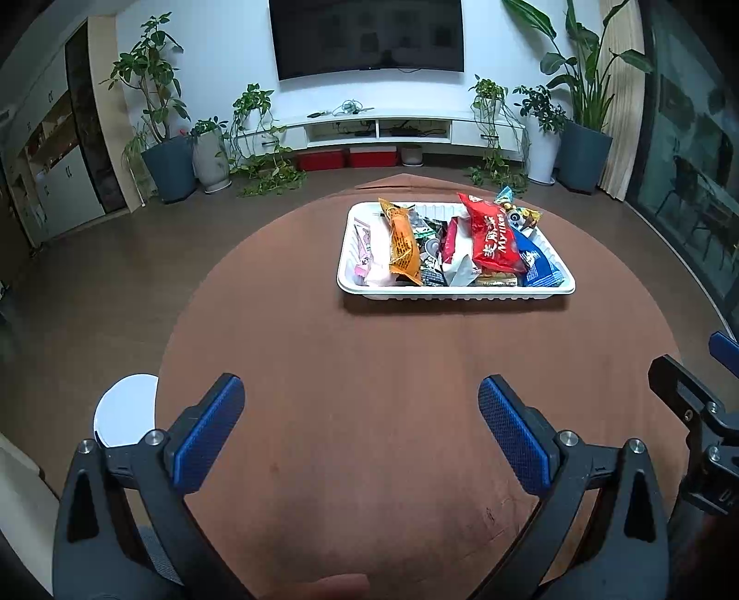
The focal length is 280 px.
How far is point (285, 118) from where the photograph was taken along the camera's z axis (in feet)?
5.39

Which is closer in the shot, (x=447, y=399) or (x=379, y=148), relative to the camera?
(x=447, y=399)

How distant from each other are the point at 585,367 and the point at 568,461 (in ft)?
0.54

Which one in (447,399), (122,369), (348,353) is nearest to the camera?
(447,399)

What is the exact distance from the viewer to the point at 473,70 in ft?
4.49

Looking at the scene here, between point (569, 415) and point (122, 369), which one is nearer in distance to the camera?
point (569, 415)

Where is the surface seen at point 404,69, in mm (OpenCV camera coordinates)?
(294, -1535, 1442)

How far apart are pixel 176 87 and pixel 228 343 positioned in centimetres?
226.7

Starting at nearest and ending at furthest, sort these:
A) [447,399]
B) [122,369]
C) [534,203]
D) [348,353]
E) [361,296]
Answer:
[447,399], [348,353], [361,296], [122,369], [534,203]

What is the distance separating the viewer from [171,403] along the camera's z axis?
174 mm

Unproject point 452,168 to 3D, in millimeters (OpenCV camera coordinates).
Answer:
(639, -897, 1759)

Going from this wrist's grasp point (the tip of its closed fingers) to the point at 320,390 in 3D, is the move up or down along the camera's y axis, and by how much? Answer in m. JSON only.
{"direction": "down", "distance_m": 0.027}

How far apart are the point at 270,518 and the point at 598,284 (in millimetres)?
351

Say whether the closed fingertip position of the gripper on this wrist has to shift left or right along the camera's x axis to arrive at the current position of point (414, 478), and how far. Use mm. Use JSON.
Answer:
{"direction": "right", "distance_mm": 30}

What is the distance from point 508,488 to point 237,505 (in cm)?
15.5

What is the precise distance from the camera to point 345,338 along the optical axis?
21.4 cm

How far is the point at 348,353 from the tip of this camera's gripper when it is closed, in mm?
74

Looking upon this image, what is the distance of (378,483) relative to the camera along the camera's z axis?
133mm

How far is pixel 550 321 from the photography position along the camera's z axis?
20.2 cm

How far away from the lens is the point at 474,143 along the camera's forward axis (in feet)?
5.00

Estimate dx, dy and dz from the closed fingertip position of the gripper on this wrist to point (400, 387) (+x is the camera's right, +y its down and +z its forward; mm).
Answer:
(26, 24, 49)

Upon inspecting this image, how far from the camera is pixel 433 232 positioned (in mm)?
307

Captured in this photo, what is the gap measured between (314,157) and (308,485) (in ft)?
6.55

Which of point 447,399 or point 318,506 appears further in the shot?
point 447,399

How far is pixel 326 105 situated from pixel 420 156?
74.6 cm

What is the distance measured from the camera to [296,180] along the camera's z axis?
1.75 meters

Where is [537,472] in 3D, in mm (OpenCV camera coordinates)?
(46, 45, 53)
